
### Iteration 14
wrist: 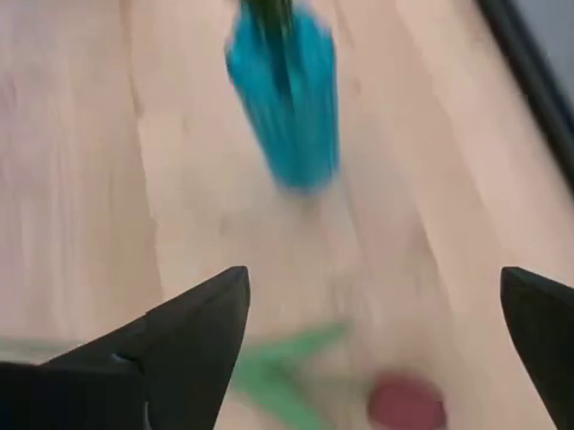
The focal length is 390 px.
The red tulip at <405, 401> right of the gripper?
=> yes

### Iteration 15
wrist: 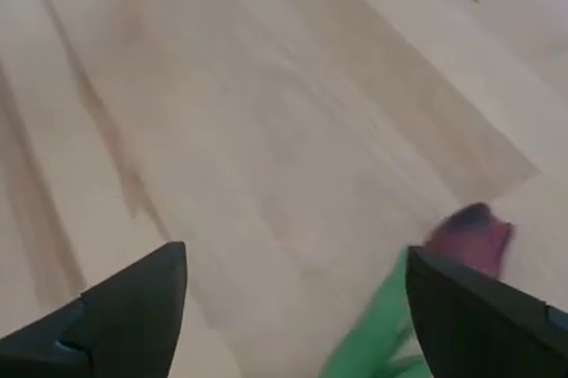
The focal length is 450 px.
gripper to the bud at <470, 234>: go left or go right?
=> right
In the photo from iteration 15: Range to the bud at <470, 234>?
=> roughly 19.2 centimetres
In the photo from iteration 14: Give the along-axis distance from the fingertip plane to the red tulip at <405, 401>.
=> roughly 7.3 centimetres
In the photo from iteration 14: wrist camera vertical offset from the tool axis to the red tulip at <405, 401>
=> down: 12.1 centimetres
